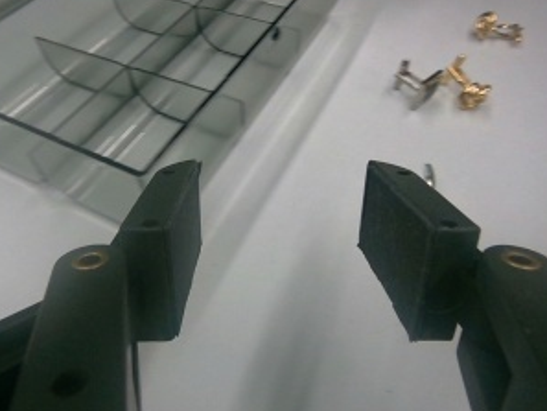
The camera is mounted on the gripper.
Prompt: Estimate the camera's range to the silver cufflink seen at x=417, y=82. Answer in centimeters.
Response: 20.1 cm

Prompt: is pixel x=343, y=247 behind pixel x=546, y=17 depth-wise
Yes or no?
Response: No

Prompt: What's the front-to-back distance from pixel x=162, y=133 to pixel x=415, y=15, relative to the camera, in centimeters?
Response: 6.3 cm

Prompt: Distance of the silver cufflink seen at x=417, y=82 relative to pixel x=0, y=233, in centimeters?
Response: 20.2 cm

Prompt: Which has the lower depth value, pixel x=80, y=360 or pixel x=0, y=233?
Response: Pixel x=80, y=360

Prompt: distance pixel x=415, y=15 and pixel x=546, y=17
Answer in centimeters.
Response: 7.9 cm

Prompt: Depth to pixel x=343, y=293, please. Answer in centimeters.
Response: 14.4 cm

